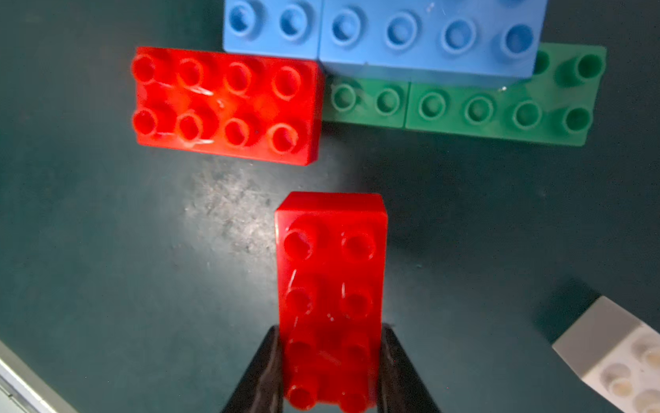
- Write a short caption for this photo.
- A gripper brings a red toy brick toward a cluster of colorful bricks.
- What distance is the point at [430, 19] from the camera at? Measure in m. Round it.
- About 0.08 metres
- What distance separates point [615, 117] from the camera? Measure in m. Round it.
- About 0.12 metres
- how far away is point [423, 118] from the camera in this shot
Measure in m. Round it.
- About 0.10 metres
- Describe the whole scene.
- A dark gripper holds a red toy brick over a dark green surface. Red, blue and green bricks sit together at the top, and a pale brick lies by itself at the lower right.
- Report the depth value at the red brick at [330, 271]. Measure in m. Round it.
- About 0.08 metres
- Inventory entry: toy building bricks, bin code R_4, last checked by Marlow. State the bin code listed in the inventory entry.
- R_4
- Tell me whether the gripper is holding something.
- Yes, the gripper is holding something.
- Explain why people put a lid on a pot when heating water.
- A lid traps heat and steam, so the water boils faster.
